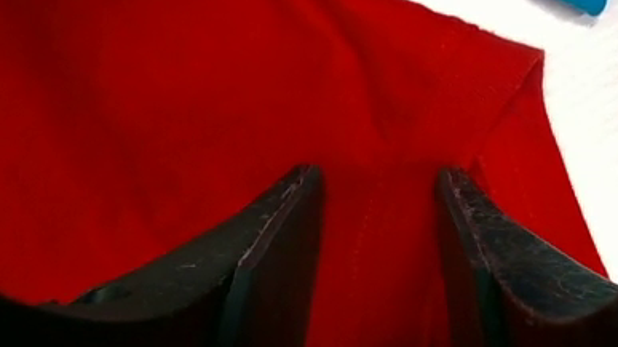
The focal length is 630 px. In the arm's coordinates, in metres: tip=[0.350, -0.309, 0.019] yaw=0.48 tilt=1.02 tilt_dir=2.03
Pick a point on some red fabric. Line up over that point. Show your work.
Red fabric: pixel (114, 59)
Going straight down, the gripper lands at: (376, 177)
Error right in the picture: about -0.062 m
Error up in the picture: about 0.028 m
Picture right, in the arm's axes = (cos(yaw), sin(yaw)) = (cos(0.48), sin(0.48)) = (0.887, 0.462)
Picture up, in the arm's axes = (-sin(yaw), cos(yaw)) = (-0.462, 0.887)
Move = error right * picture right + error up * picture up = -0.062 * (0.887, 0.462) + 0.028 * (-0.462, 0.887) = (-0.068, -0.004) m
Goal = tip + move = (0.350, -0.309) + (-0.068, -0.004) = (0.282, -0.313) m
Length of the move = sqrt((-0.068)^2 + (-0.004)^2) = 0.068 m
Already lined up (within 0.02 m)? 0.068 >= 0.02, so no
